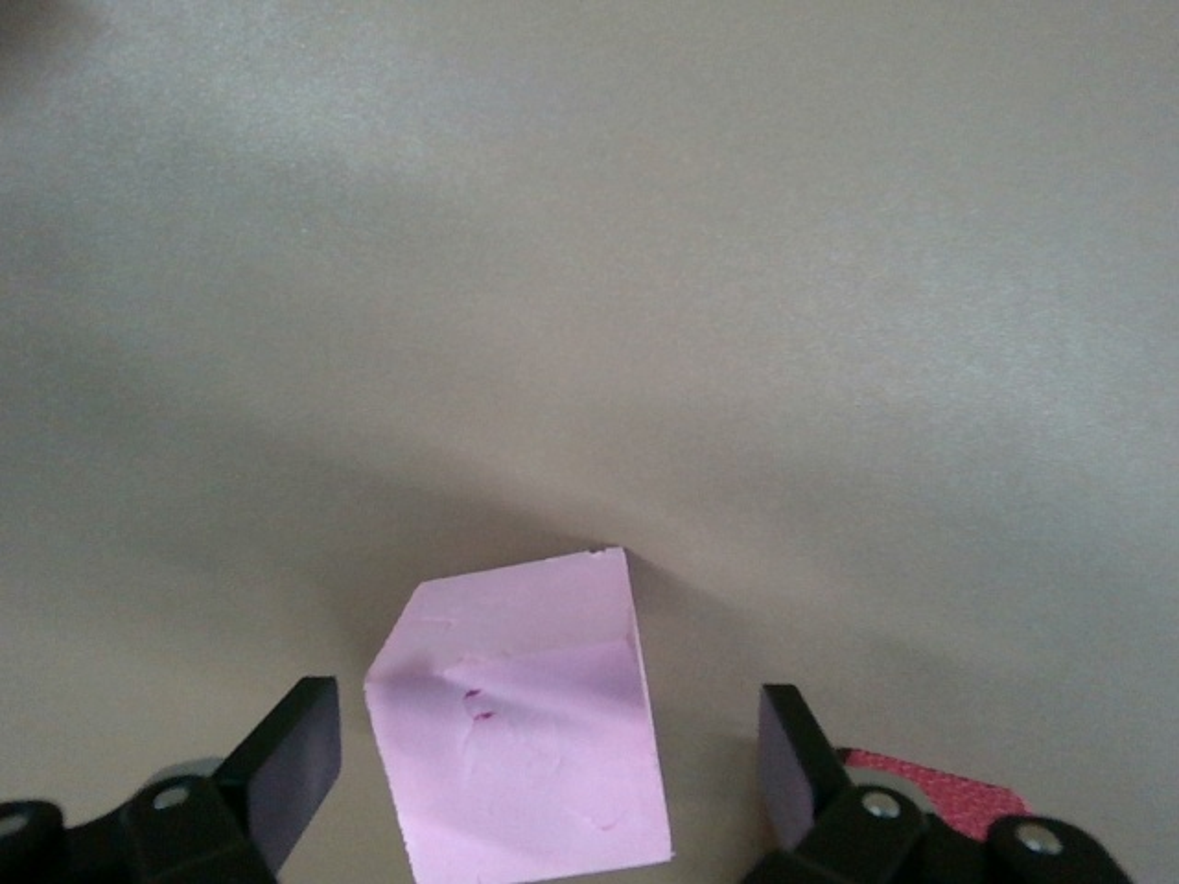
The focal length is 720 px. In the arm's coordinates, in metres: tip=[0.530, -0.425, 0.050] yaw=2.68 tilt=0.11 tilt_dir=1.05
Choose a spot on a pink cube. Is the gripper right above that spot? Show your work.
Pink cube: pixel (522, 730)
Going straight down, the gripper lands at: (550, 719)
Offset right in the picture ≈ -0.006 m
Offset up in the picture ≈ 0.001 m
Picture right, in the arm's axes = (cos(yaw), sin(yaw)) = (cos(2.68), sin(2.68)) = (-0.895, 0.445)
Picture up, in the arm's axes = (-sin(yaw), cos(yaw)) = (-0.445, -0.895)
Move = offset right × picture right + offset up × picture up = -0.006 × (-0.895, 0.445) + 0.001 × (-0.445, -0.895) = (0.005, -0.004) m
New position = tip + move = (0.530, -0.425) + (0.005, -0.004) = (0.535, -0.429) m
Length of the move = √(0.005² + (-0.004)²) = 0.006 m
Lined up (within 0.02 m)? 0.006 < 0.02, so yes
